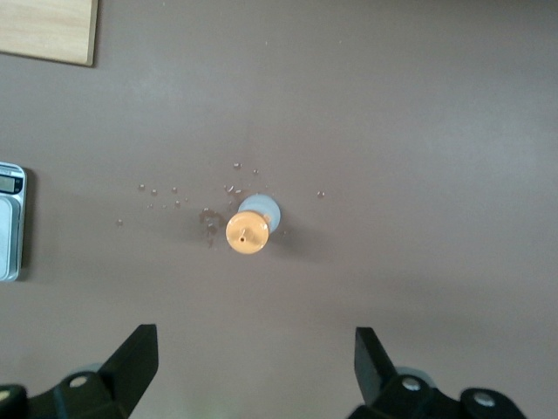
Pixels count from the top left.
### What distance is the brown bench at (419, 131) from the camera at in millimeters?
547 mm

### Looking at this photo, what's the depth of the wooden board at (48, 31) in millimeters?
528 mm

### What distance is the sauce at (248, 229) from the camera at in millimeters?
414 mm

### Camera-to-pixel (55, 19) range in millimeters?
526 mm

